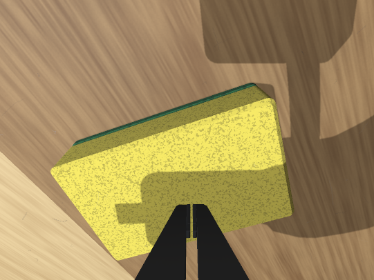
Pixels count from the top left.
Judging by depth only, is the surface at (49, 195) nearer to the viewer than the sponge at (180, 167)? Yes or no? no
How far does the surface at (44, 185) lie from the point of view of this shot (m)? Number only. 0.150
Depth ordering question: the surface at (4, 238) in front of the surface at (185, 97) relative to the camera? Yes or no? no
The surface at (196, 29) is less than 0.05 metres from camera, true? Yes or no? no
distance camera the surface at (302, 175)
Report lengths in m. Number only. 0.150
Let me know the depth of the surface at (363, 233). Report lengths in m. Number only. 0.175
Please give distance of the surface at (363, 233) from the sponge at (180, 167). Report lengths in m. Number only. 0.162
